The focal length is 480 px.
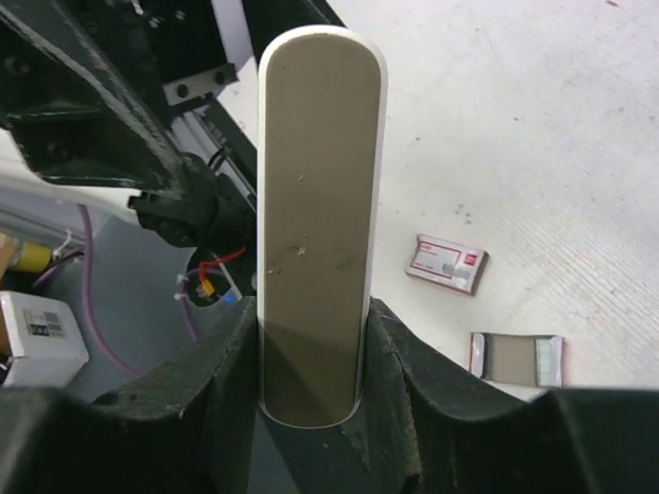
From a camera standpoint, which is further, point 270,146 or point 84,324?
point 84,324

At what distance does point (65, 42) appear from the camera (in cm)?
13.6

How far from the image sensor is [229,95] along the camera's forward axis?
0.719 metres

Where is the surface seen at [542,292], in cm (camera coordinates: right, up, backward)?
(17.0, -3.7, -38.7)

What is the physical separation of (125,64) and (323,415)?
152mm

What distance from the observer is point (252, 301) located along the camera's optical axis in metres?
0.135

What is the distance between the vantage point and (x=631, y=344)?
13.49 inches

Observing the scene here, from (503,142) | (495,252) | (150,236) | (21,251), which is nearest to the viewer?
(495,252)

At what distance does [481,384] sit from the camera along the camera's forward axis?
0.081 meters

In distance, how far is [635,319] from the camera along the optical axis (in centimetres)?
34.6

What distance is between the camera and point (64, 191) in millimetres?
474

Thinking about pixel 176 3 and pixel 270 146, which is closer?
pixel 270 146

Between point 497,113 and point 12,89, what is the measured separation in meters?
0.411

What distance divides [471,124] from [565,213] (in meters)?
0.132

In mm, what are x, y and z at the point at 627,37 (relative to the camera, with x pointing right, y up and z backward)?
(259, 182, -416)

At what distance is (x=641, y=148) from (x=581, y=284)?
0.119 m

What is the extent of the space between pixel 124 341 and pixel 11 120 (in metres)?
0.558

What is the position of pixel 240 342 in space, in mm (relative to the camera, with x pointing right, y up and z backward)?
(-19, -21, -103)

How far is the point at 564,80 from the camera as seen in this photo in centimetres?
43.6

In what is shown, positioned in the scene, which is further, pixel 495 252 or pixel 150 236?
pixel 150 236

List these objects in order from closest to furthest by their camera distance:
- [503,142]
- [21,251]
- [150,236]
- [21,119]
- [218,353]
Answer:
[218,353], [21,119], [503,142], [150,236], [21,251]

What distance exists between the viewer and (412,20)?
563 millimetres

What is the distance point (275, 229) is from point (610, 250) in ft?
1.124
